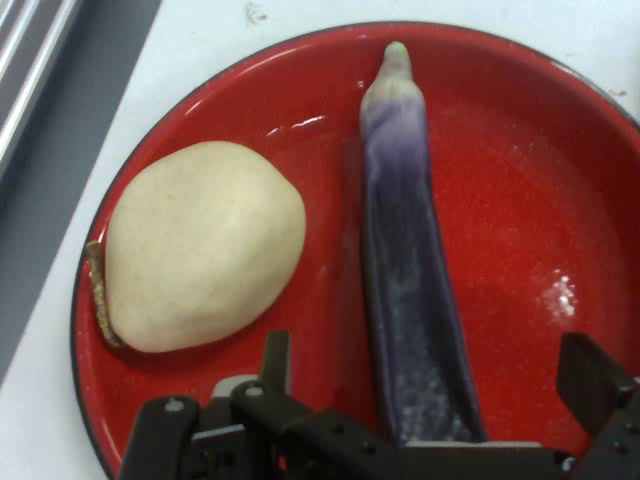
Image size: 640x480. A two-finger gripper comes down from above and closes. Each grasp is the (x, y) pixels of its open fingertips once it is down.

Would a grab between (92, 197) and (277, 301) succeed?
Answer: Yes

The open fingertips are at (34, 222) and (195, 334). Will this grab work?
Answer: No

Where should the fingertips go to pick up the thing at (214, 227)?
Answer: [[110, 185], [283, 279]]

